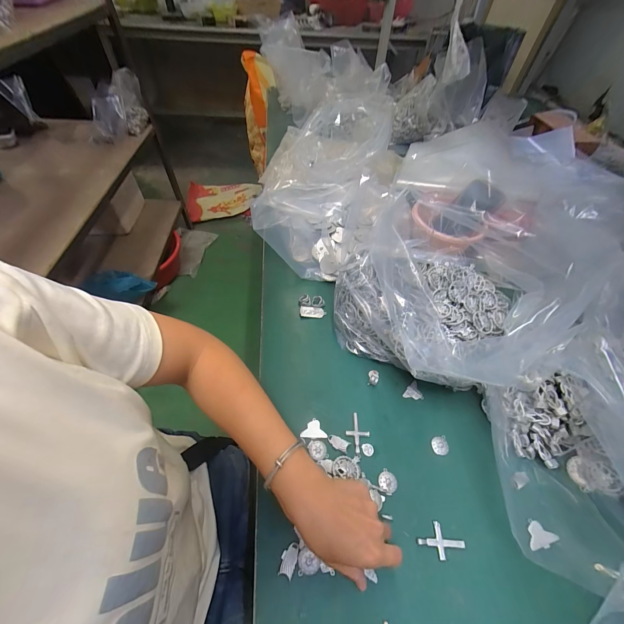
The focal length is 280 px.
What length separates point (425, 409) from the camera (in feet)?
1.387

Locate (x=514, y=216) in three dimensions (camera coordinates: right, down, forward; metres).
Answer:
(0.405, -0.192, 0.567)

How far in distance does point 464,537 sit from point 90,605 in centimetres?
36.1

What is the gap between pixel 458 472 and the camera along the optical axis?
14.60 inches

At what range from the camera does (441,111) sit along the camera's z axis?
0.856 meters

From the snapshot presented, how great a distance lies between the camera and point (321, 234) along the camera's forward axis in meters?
0.577

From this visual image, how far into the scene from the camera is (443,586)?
30.3 cm

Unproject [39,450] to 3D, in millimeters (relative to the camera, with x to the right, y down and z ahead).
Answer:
(-150, 76, 156)

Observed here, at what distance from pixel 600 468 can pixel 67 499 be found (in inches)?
21.89

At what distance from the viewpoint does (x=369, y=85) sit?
0.839 meters

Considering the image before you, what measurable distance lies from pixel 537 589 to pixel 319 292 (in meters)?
0.476

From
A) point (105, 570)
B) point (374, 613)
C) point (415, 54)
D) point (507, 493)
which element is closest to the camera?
point (105, 570)

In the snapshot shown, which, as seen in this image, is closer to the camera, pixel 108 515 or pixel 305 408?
pixel 108 515

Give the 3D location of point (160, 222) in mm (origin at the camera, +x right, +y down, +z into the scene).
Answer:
(-774, -459, 1449)

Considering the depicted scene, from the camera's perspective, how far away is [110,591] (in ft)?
0.527

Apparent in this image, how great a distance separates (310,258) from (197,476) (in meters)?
0.427

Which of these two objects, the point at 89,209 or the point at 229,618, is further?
the point at 89,209

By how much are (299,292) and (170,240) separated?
122.3cm

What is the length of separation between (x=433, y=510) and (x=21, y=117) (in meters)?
1.800

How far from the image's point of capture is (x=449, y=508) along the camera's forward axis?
1.138 feet

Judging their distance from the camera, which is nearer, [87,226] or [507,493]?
[507,493]

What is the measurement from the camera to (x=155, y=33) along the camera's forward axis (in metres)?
1.335

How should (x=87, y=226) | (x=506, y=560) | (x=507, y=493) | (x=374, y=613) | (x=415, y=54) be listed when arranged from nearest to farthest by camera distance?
(x=374, y=613), (x=506, y=560), (x=507, y=493), (x=87, y=226), (x=415, y=54)
